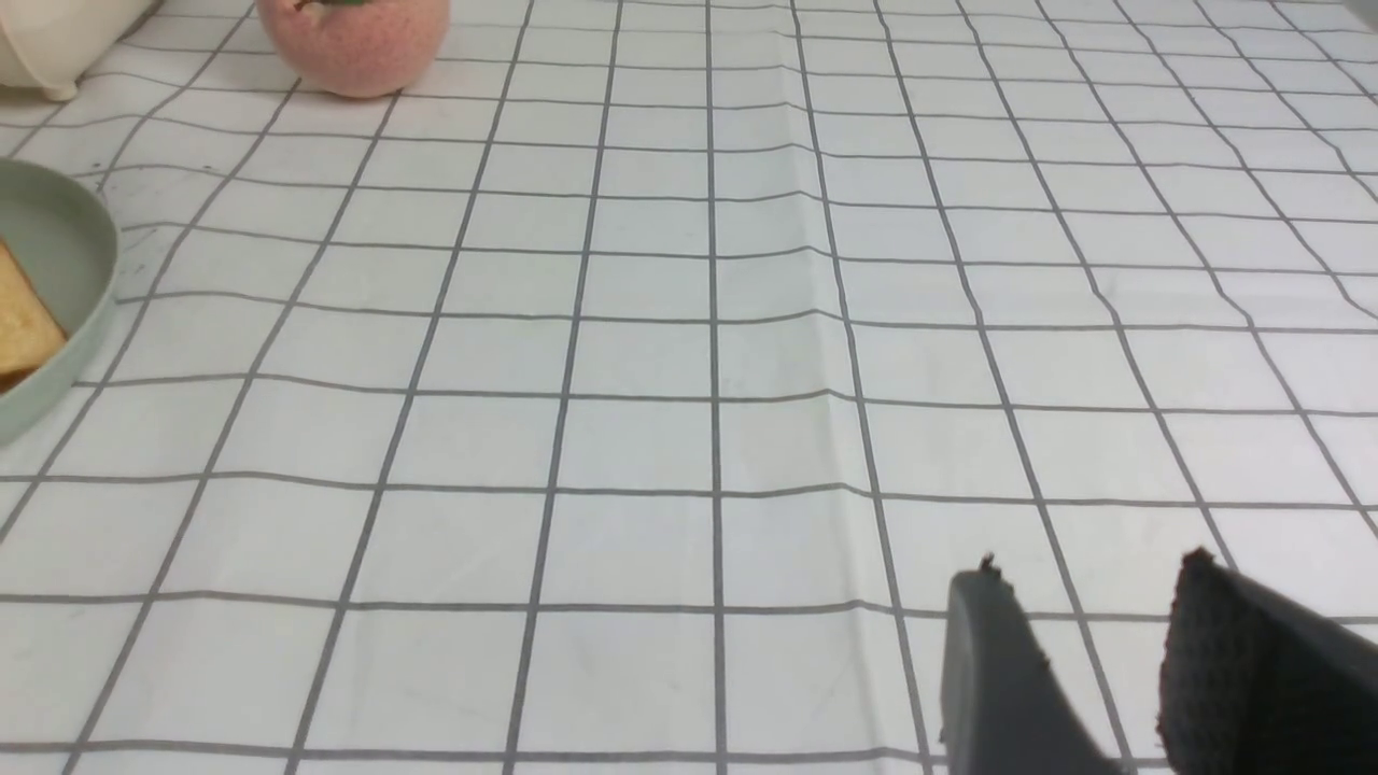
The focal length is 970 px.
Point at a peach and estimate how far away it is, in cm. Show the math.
Location: (361, 50)
Endpoints: (278, 49), (438, 49)
Apparent size = 438 − 278 = 160 px
True size ≈ 6.4 cm
Depth = focal length × true size / apparent size = 970 × 6.4 / 160 = 38.8 cm
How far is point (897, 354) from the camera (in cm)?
32.0
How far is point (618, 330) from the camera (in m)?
0.324
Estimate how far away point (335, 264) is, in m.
0.345
